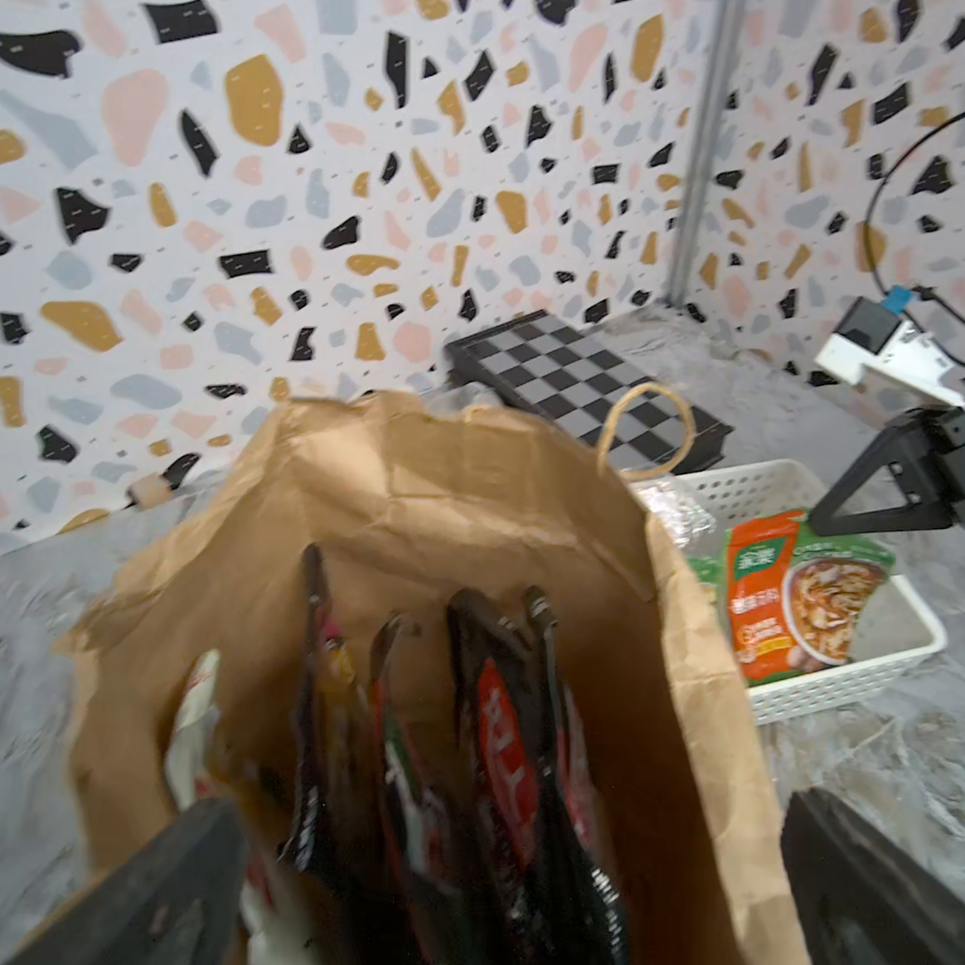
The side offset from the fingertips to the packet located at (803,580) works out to 21.2 cm right.
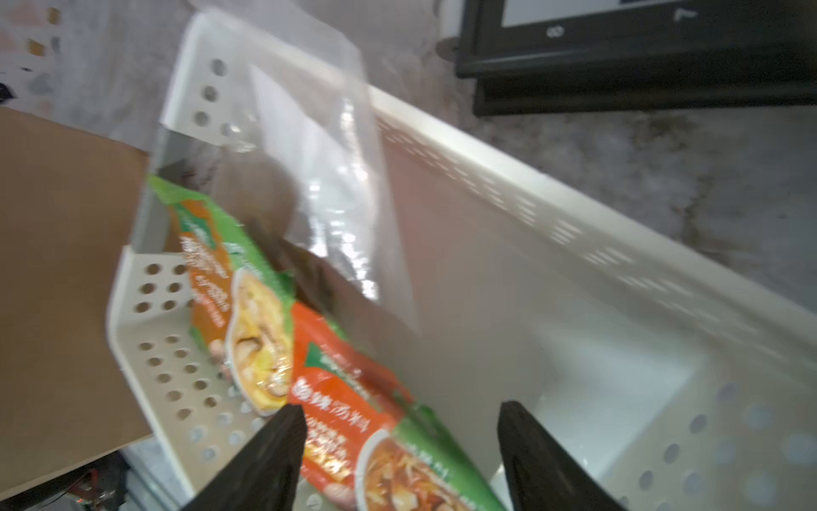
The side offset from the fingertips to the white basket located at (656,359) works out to 11.4 cm right.
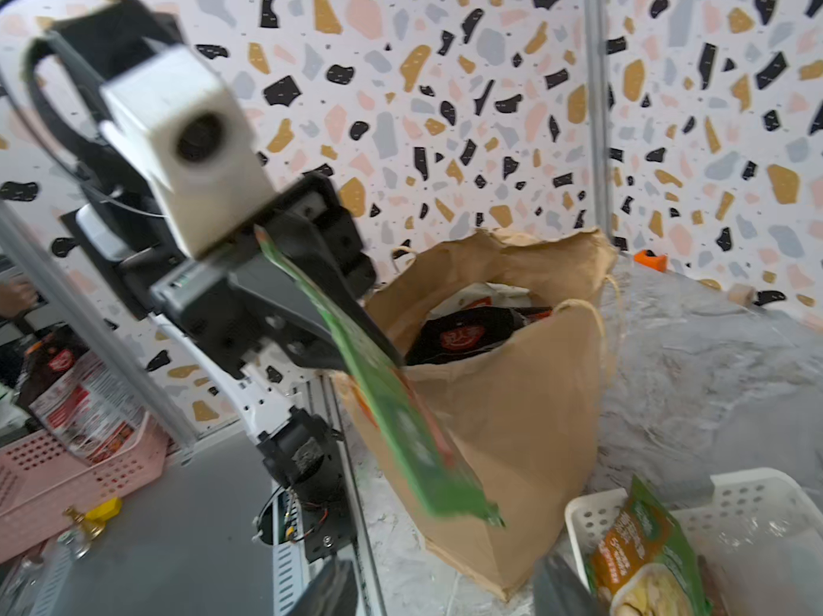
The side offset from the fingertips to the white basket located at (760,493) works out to 29.9 cm right.
